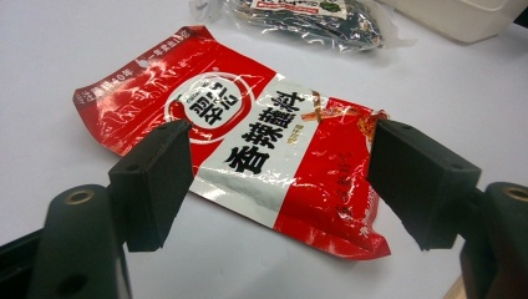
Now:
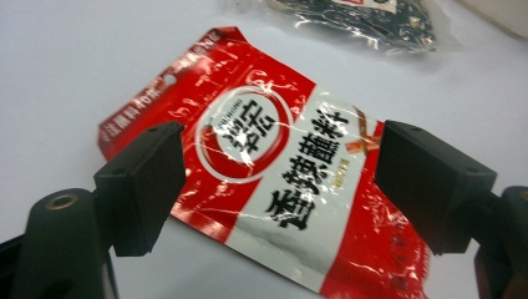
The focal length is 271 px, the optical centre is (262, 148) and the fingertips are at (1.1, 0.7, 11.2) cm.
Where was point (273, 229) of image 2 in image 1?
[230, 175]
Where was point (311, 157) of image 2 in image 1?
[269, 123]
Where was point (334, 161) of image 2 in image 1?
[289, 126]
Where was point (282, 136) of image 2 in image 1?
[243, 109]
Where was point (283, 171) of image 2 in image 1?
[242, 133]
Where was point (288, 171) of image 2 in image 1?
[247, 133]
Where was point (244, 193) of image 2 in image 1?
[206, 151]
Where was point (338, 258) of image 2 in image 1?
[288, 195]
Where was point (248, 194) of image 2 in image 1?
[210, 152]
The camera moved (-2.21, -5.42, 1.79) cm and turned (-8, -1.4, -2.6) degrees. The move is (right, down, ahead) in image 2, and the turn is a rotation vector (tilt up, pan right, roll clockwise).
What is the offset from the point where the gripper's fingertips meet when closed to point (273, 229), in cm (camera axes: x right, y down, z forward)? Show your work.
In image 1: (230, 175)
Lens distortion: small
Corrected for the turn = (230, 175) rotated by (8, 1.4, 2.6) degrees = (236, 136)
Disparity in y = 136 - 229 = -93 px
Pixels from centre = 136 - 148 = -12 px
Depth = (focal length × move down - pixels from centre × move ahead) / disparity = (271 × (-5.42) - (-12) × 1.79) / (-93) = (-1468.82 - (-21.48)) / (-93) = -1447.34 / (-93) = 15.6 cm
Right of the camera = (x - centre x) × depth / focal length = (273 - 262) × 15.6 / 271 = 0.6 cm
Down from the camera = (y - centre y) × depth / focal length = (229 - 148) × 15.6 / 271 = 4.7 cm
From the fingertips = (right, down, depth) - fingertips = (0.6, 4.7, 15.6) - (1.1, 0.7, 11.2) = (-0.5, 4.0, 4.4) cm
Between the fingers? no
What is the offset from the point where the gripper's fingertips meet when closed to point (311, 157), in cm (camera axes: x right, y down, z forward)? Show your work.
In image 1: (269, 123)
Lens distortion: small
Corrected for the turn = (269, 123) rotated by (8, 1.4, 2.6) degrees = (278, 85)
Disparity in y = 85 - 157 = -72 px
Pixels from centre = 85 - 148 = -63 px
Depth = (focal length × move down - pixels from centre × move ahead) / disparity = (271 × (-5.42) - (-63) × 1.79) / (-72) = (-1468.82 - (-112.77)) / (-72) = -1356.05 / (-72) = 18.8 cm
Right of the camera = (x - centre x) × depth / focal length = (311 - 262) × 18.8 / 271 = 3.4 cm
Down from the camera = (y - centre y) × depth / focal length = (157 - 148) × 18.8 / 271 = 0.6 cm
From the fingertips = (right, down, depth) - fingertips = (3.4, 0.6, 18.8) - (1.1, 0.7, 11.2) = (2.3, -0.1, 7.6) cm
Between the fingers? no
